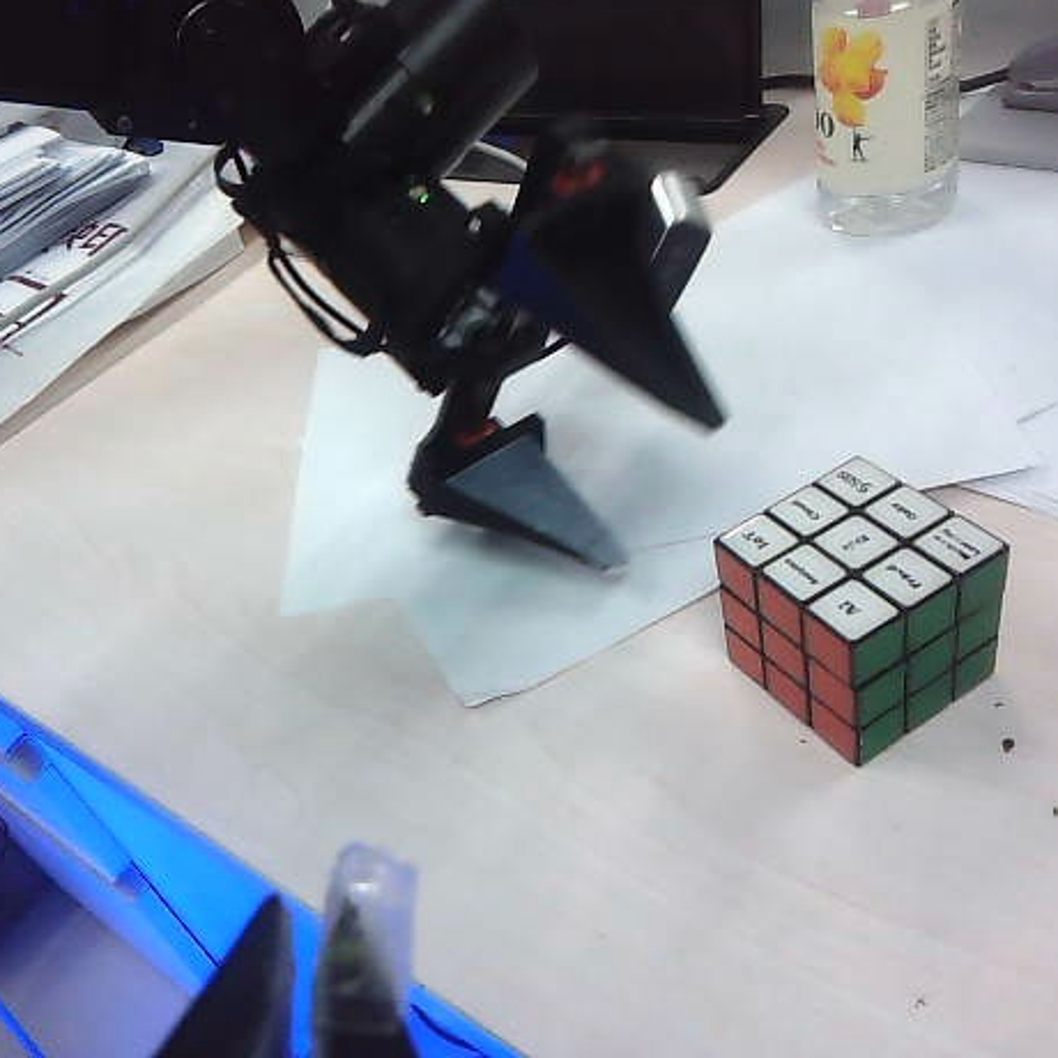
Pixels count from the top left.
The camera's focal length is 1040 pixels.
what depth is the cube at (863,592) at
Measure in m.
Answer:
From the lens, the cube at (863,592) is about 0.297 metres away.
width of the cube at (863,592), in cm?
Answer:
The cube at (863,592) has a width of 8.3 centimetres.
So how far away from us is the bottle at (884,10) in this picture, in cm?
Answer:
In camera coordinates, the bottle at (884,10) has a depth of 46.8 centimetres.
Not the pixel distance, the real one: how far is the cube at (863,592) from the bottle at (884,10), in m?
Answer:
The cube at (863,592) and the bottle at (884,10) are 0.310 metres apart.
